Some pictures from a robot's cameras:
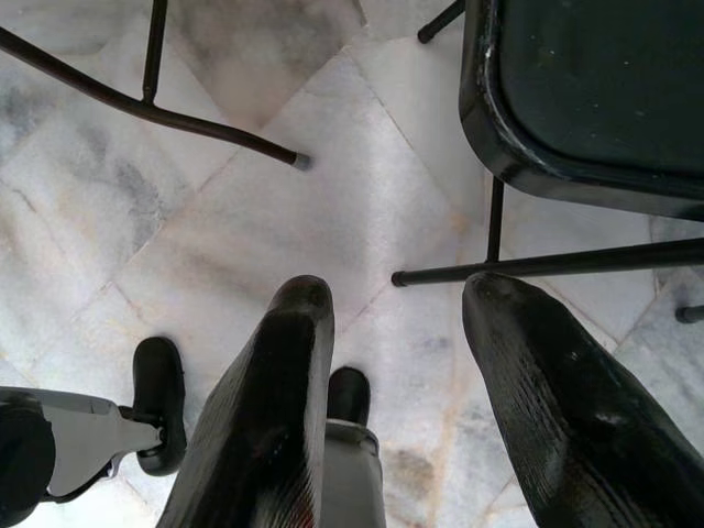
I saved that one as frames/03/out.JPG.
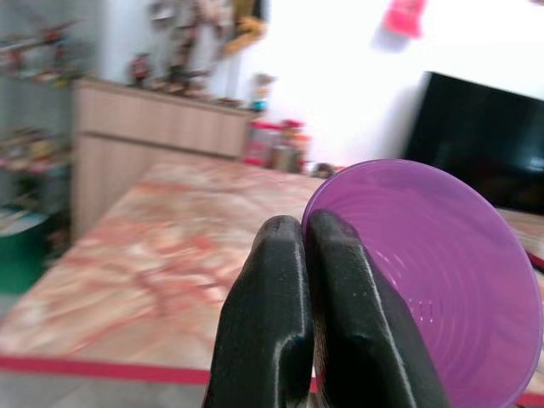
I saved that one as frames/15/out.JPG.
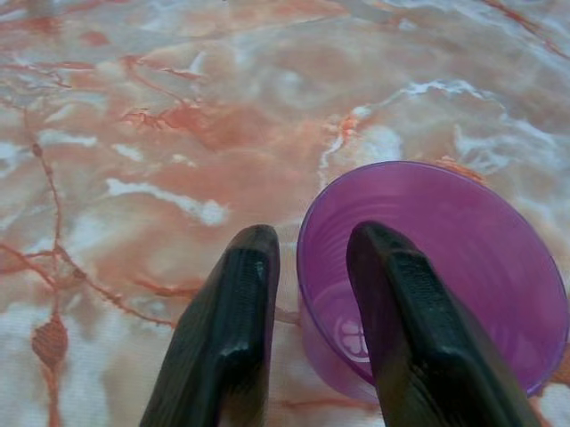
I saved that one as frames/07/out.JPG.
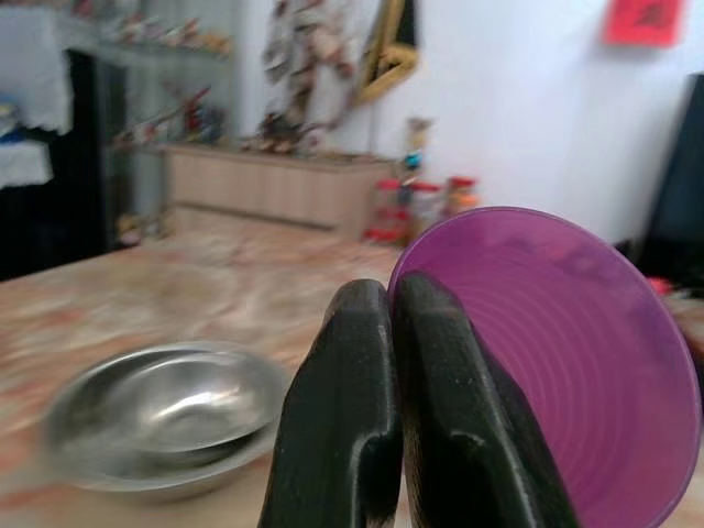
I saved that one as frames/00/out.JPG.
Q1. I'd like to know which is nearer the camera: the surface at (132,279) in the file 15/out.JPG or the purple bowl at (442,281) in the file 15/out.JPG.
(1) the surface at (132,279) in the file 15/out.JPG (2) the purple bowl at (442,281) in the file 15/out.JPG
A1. (2) the purple bowl at (442,281) in the file 15/out.JPG

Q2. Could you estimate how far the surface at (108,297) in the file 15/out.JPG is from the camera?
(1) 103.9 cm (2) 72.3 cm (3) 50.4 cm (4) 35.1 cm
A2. (4) 35.1 cm

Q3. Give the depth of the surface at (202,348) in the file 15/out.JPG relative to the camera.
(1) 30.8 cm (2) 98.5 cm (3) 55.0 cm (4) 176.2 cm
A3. (1) 30.8 cm

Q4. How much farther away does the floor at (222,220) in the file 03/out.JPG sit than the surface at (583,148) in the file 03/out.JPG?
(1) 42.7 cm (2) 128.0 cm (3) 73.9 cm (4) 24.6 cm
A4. (1) 42.7 cm

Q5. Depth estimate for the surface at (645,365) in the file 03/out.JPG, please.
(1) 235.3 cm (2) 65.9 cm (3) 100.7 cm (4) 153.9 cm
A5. (2) 65.9 cm

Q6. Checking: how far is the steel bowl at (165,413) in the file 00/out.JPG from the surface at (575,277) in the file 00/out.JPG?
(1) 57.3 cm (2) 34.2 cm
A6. (2) 34.2 cm

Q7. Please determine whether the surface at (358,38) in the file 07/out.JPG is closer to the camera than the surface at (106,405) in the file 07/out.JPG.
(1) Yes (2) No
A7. (2) No

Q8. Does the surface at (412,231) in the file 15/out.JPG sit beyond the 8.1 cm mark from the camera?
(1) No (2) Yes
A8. (2) Yes

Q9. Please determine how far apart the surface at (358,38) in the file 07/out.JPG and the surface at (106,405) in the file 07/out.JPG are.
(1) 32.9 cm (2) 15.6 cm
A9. (1) 32.9 cm

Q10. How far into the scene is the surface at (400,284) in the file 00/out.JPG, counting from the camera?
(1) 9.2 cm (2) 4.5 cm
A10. (1) 9.2 cm

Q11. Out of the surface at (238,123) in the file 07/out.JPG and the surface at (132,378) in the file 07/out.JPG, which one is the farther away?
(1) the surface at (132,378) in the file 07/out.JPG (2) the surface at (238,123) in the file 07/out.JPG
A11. (2) the surface at (238,123) in the file 07/out.JPG

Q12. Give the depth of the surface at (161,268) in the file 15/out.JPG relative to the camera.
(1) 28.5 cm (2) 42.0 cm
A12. (2) 42.0 cm

